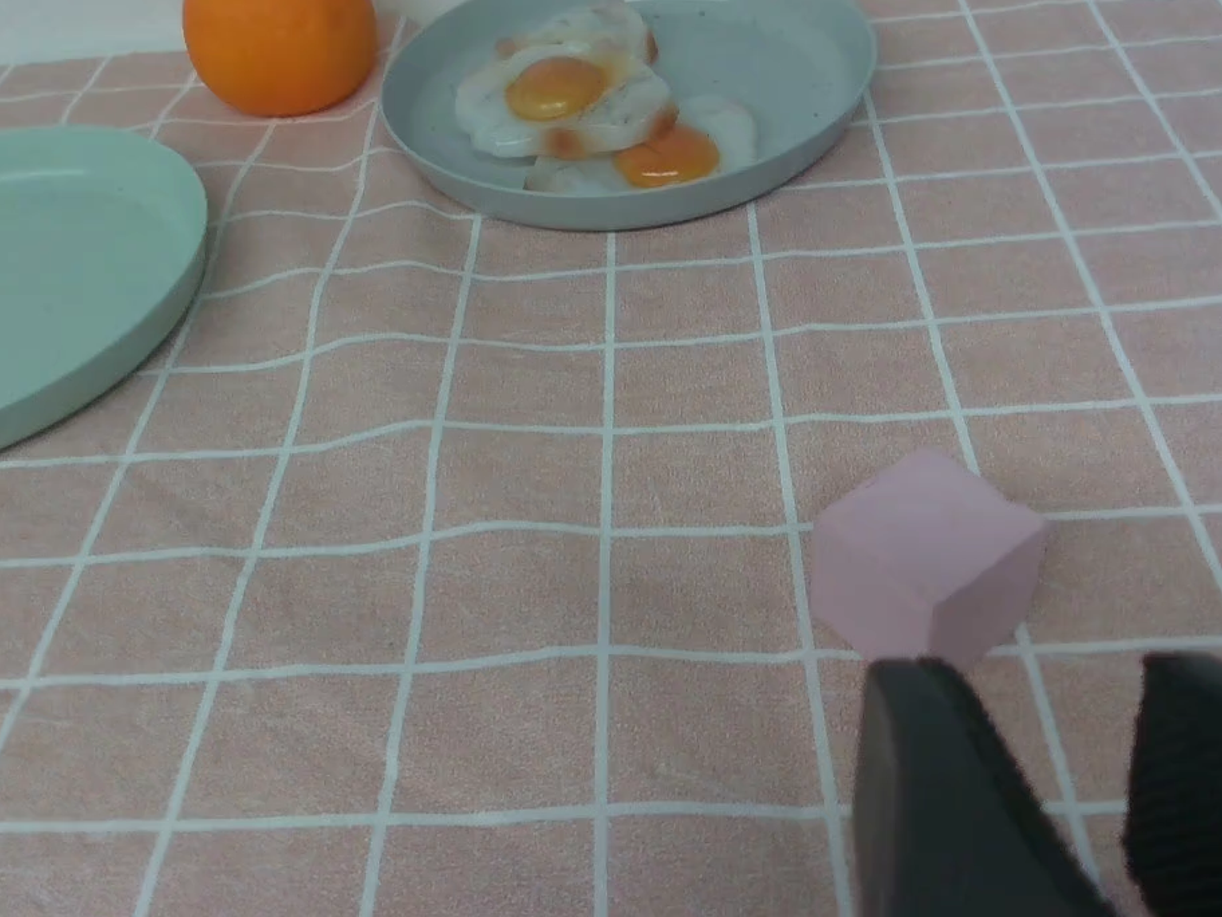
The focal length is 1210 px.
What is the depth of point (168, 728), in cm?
28.8
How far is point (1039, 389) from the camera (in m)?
0.33
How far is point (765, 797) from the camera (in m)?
0.26
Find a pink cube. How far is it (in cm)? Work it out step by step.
Pixel: (929, 546)
Opposite edges: (829, 507), (1015, 626)
Apparent size = sqrt((1015 - 829)**2 + (626 - 507)**2) = 221 px
Actual size ~ 5.0 cm
Depth = focal length * actual size / apparent size = 1210 * 5.0 / 221 = 27.4 cm
